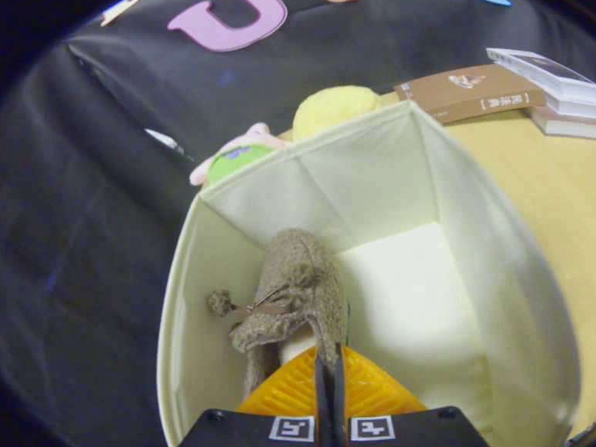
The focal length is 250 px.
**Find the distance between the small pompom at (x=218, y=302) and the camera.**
0.18 m

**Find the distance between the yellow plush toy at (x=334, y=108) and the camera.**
0.35 m

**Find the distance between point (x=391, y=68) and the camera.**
0.54 m

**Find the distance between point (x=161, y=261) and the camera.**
0.55 m

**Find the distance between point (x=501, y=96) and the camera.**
0.25 m

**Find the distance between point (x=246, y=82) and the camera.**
0.62 m

